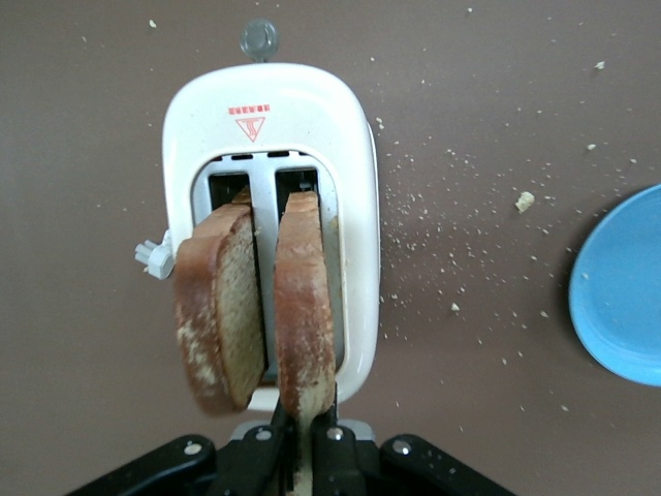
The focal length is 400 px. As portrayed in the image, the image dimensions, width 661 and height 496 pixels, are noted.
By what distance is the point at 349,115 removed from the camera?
23.0cm

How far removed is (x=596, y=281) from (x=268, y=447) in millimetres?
384

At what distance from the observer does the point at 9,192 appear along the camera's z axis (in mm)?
423

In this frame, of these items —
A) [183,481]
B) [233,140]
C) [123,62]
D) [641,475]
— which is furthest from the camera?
[641,475]

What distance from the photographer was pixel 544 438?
1.407 feet

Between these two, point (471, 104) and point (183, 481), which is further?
point (471, 104)

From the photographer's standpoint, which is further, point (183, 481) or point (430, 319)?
point (430, 319)

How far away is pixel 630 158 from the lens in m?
0.364

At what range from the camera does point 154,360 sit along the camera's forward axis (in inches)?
17.79

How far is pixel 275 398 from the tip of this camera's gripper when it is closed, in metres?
0.111

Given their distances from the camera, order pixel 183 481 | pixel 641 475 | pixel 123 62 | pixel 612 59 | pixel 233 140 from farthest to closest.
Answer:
pixel 641 475 → pixel 123 62 → pixel 612 59 → pixel 233 140 → pixel 183 481

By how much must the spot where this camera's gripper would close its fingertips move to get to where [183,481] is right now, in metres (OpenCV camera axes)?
(-0.029, -0.003, -0.062)

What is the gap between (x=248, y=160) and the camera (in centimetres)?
23.8

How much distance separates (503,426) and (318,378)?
0.382 m

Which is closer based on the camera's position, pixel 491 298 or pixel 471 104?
pixel 471 104

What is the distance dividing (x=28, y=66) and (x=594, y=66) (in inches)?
21.05

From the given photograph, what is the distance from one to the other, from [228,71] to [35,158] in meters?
0.311

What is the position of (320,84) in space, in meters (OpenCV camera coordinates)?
(-0.007, -0.095, 0.226)

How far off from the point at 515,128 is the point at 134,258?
0.405 m

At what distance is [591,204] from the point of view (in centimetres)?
37.5

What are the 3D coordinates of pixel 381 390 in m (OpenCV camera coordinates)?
(0.052, 0.150, 0.435)

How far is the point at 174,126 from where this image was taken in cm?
23.4

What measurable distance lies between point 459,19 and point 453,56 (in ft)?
0.102

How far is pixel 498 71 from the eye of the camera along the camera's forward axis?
359 millimetres

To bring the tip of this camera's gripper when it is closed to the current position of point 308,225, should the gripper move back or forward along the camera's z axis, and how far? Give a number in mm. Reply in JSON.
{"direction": "forward", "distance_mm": 23}

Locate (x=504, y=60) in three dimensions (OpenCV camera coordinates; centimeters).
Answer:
(15.3, -17.2, 35.6)

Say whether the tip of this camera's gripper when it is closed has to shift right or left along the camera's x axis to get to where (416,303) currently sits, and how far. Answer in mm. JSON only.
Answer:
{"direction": "right", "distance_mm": 95}
